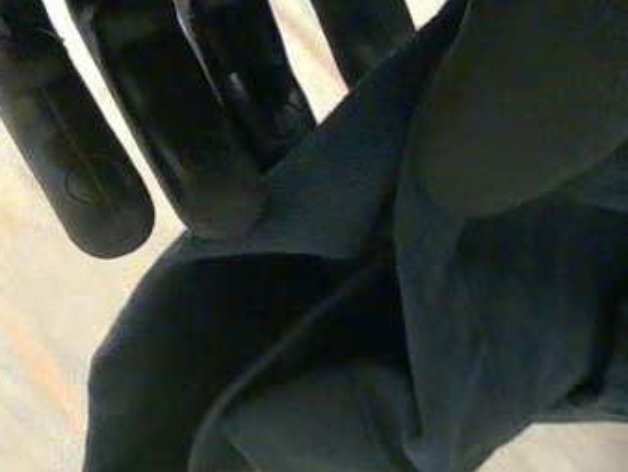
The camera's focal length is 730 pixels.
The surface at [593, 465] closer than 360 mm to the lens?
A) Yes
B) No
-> B
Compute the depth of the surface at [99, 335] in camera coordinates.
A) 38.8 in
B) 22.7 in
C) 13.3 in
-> B
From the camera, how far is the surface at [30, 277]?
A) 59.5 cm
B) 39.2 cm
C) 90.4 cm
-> A
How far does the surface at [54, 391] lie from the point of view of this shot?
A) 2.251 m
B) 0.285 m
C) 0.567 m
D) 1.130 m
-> C
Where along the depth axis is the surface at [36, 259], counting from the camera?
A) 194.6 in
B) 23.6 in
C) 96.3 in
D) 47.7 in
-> B
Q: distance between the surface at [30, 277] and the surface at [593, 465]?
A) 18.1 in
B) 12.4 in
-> A
